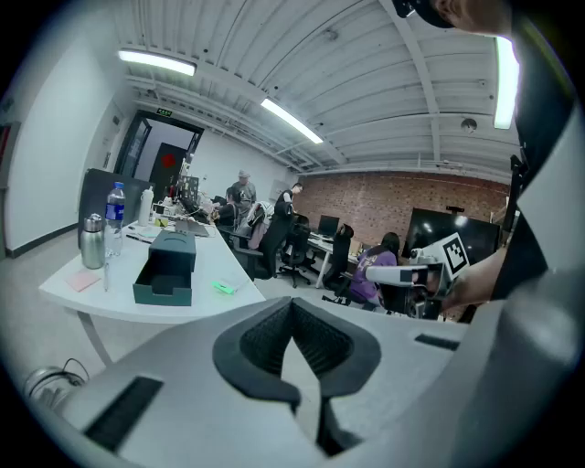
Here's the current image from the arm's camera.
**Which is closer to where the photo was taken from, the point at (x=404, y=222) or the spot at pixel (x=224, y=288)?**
The spot at pixel (x=224, y=288).

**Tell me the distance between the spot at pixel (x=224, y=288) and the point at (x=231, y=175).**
Roughly 388 cm.

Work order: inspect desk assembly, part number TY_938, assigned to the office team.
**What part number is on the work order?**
The part number is TY_938.

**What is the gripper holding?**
Nothing.

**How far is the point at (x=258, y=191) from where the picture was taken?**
Roughly 406 cm.

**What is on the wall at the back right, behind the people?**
It is a large dark screen mounted in front of a brick wall.

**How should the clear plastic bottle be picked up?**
Grip it gently around the middle and keep it upright so it doesn't get crushed or tip over.

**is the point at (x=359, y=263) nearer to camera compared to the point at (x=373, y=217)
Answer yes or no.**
Yes.

